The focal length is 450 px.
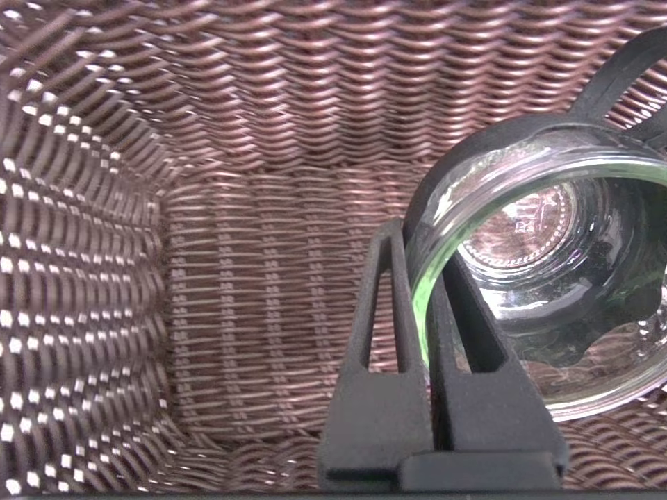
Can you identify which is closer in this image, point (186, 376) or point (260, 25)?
point (260, 25)

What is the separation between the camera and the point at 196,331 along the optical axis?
20.9 cm

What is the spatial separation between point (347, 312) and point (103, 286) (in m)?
0.101

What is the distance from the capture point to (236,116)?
0.192 meters

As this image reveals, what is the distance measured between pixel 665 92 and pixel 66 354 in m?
0.257

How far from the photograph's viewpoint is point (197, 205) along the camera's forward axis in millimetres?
221

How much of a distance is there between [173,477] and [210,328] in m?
0.061

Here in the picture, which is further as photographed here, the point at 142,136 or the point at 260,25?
the point at 142,136

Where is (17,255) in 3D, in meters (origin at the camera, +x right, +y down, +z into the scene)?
(-0.096, 0.002, 0.145)

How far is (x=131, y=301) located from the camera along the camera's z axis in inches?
7.66

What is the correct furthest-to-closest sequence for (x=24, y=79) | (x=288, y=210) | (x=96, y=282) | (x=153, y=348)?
(x=288, y=210) → (x=153, y=348) → (x=96, y=282) → (x=24, y=79)

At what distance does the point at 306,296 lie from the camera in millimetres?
214

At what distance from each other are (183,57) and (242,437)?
0.154 m

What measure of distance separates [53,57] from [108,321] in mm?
94

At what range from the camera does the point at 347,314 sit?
21.2 centimetres

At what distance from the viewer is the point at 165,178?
217mm

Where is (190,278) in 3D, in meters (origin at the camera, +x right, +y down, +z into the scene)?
(-0.065, 0.013, 0.213)

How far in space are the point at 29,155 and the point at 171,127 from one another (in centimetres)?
5.6

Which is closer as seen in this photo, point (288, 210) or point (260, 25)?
point (260, 25)

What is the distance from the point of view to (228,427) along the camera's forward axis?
0.653ft

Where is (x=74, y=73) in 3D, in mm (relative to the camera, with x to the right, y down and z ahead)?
(-87, -59, 158)

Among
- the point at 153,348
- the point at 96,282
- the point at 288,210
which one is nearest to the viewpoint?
the point at 96,282

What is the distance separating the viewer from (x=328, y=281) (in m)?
0.216
